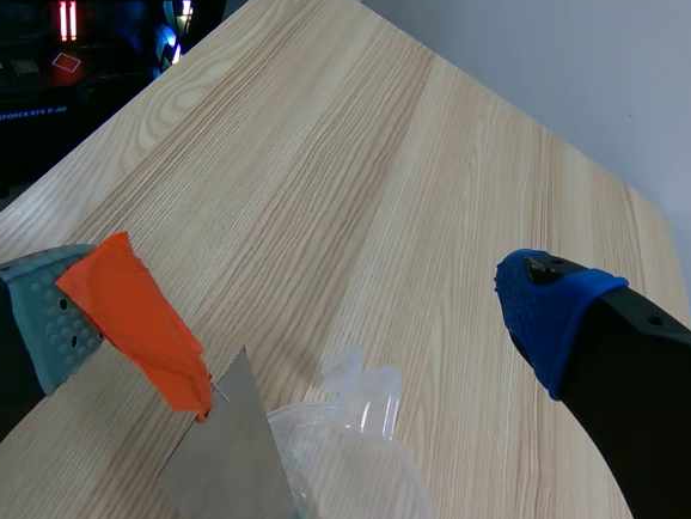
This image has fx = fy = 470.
which is nearer, pixel 506,462 or pixel 364,79
pixel 506,462
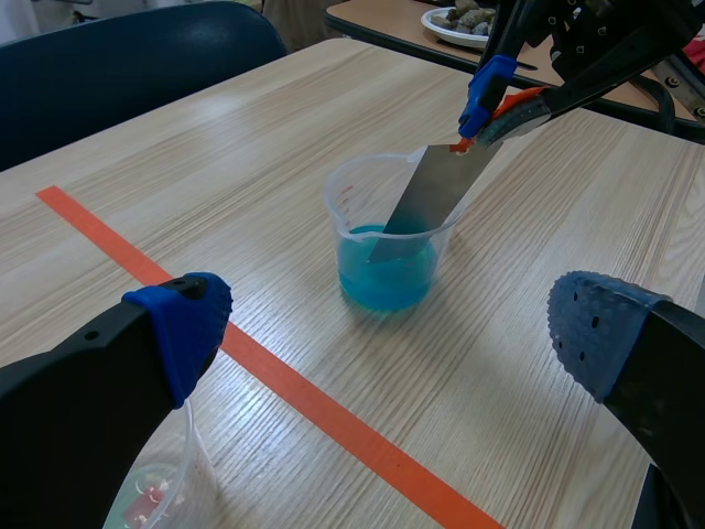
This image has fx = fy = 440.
which is nearer, pixel 192,57 or pixel 424,136
pixel 424,136
